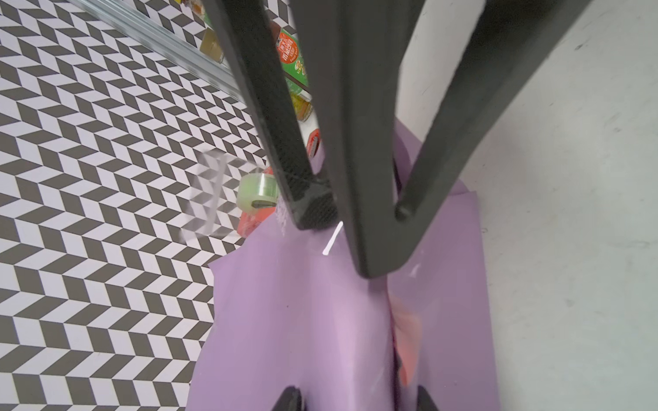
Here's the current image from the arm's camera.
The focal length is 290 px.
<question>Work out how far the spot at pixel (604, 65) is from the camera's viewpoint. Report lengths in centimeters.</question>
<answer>12.4 cm</answer>
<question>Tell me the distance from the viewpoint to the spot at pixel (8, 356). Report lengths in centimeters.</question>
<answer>31.3 cm</answer>
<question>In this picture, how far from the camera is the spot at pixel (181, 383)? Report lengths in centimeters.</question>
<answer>39.3 cm</answer>
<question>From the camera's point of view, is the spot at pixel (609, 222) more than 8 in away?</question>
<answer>no</answer>
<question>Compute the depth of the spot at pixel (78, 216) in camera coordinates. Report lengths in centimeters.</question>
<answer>42.0 cm</answer>
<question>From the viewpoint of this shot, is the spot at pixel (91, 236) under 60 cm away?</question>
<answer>yes</answer>
